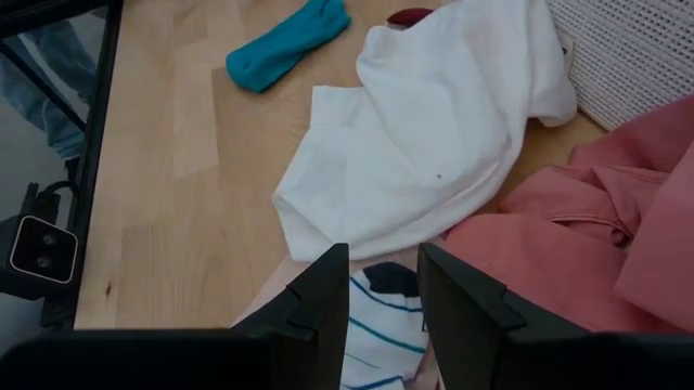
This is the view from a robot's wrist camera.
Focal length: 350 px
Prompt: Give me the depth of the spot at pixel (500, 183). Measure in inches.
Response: 8.8 in.

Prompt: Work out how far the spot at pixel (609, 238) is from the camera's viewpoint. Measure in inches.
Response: 7.5 in.

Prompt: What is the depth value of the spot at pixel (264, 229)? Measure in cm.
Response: 26.6 cm.

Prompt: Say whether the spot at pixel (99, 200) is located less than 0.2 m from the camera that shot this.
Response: No.

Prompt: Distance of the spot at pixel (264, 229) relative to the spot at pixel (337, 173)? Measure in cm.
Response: 7.1 cm.

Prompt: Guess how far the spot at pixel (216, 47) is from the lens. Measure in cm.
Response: 40.8 cm.

